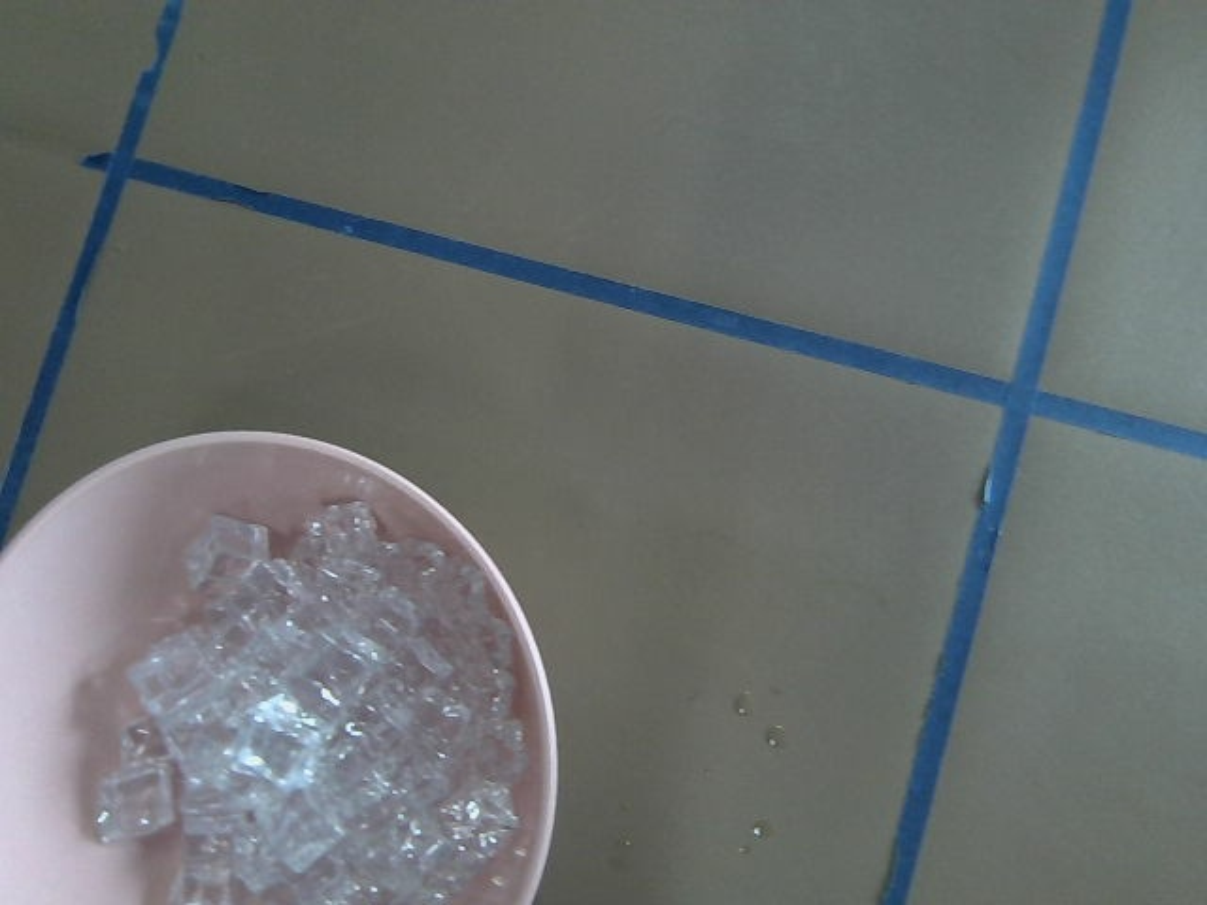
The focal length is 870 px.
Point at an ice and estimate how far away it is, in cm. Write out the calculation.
Location: (136, 809)
Opposite edges: (130, 764), (137, 837)
Size in the image = √((137 − 130)² + (837 − 764)²) = 73 px
Physical size ≈ 2.6 cm
Distance from the camera = focal length × physical size ÷ size in the image = 870 × 2.6 ÷ 73 = 31.0 cm
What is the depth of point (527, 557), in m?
0.362
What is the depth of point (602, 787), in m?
0.350
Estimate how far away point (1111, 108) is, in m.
0.357
